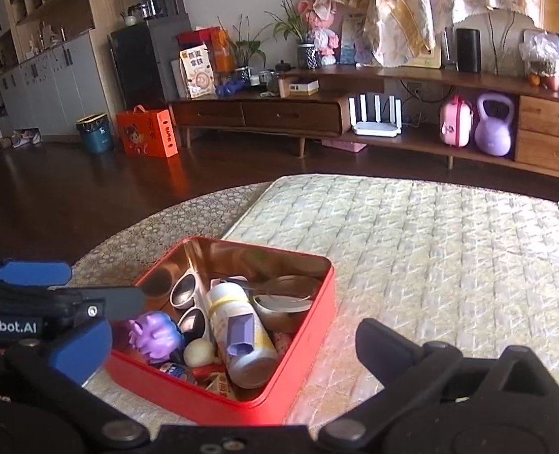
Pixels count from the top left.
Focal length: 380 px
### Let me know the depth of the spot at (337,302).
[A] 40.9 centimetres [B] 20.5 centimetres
A

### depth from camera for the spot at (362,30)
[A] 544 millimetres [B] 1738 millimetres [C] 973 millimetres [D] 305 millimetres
B

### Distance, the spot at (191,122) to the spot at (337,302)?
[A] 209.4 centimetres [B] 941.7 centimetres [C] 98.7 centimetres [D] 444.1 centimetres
A

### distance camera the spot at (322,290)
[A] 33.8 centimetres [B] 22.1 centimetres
A

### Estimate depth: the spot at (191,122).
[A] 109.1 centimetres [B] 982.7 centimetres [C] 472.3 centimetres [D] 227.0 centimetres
D

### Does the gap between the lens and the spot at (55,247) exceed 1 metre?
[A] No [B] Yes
B

